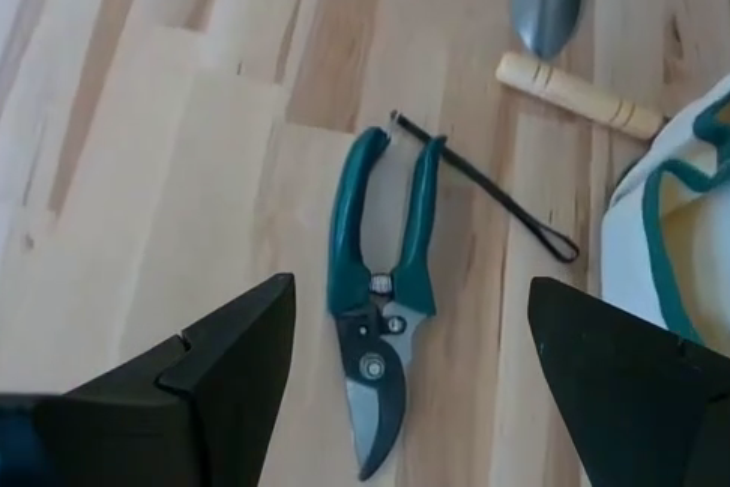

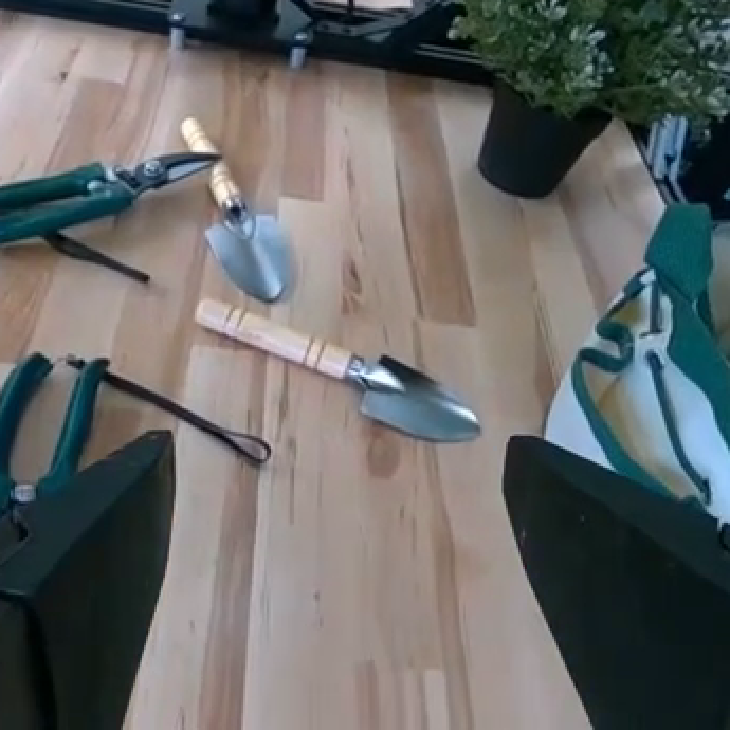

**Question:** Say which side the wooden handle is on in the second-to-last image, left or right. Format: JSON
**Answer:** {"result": "right"}

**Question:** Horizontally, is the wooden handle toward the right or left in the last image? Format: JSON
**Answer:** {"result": "left"}

